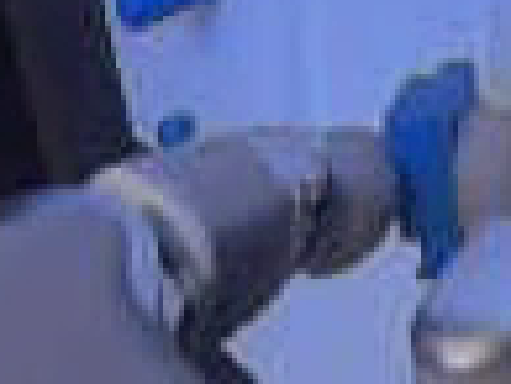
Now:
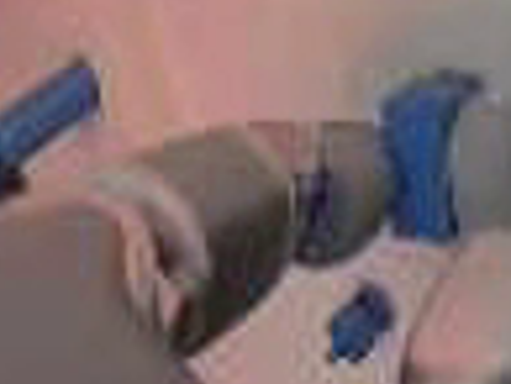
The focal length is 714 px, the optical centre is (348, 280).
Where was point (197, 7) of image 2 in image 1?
out of view
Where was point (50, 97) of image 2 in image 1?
out of view
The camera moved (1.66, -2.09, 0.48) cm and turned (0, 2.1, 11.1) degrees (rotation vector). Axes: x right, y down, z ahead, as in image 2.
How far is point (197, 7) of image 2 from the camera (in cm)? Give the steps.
Match in image 1: out of view, so can't triangulate
Depth ≈ 18.7 cm
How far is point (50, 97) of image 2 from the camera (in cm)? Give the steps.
Match in image 1: out of view, so can't triangulate
Depth ≈ 21.8 cm
